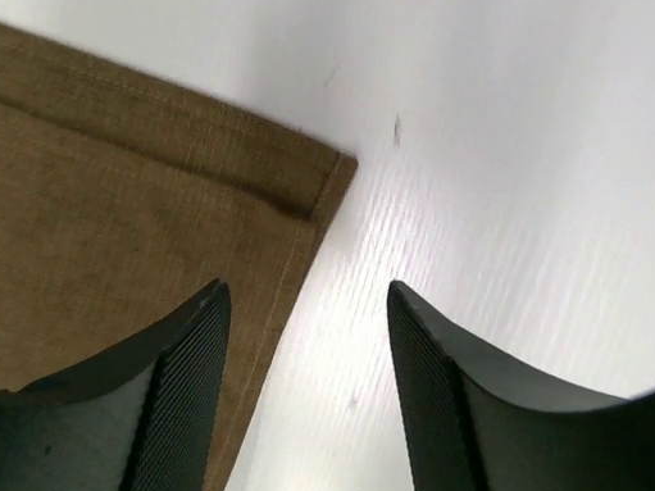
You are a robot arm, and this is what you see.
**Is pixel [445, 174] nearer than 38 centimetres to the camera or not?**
yes

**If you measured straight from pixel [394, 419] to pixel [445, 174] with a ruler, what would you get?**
approx. 11.6 centimetres

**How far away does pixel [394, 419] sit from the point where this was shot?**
approx. 23.8 centimetres

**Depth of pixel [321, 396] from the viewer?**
approx. 23.2 centimetres

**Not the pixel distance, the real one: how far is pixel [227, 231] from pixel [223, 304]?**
approx. 7.6 centimetres

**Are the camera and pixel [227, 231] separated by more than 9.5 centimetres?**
yes

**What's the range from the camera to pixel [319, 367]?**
approx. 22.8 centimetres

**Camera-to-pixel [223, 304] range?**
approx. 13.4 centimetres

